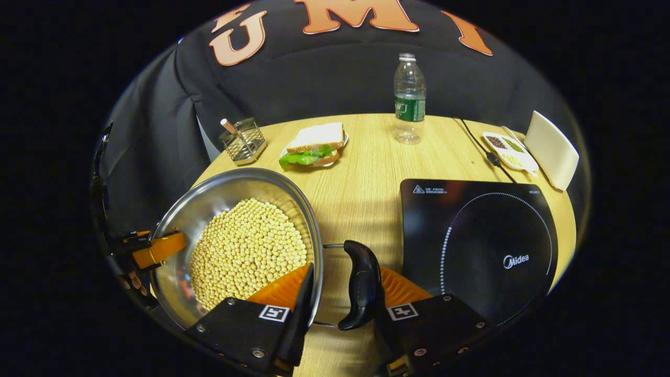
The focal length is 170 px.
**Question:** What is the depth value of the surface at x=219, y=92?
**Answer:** 41.2 cm

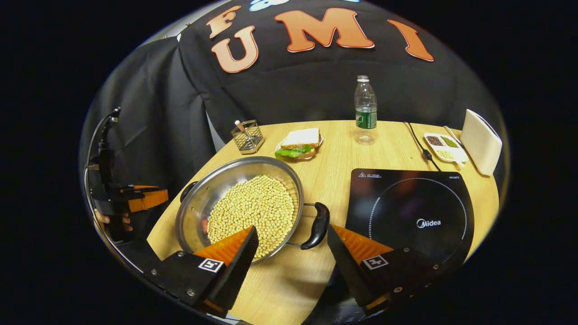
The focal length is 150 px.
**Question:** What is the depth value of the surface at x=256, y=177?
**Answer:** 31.9 cm

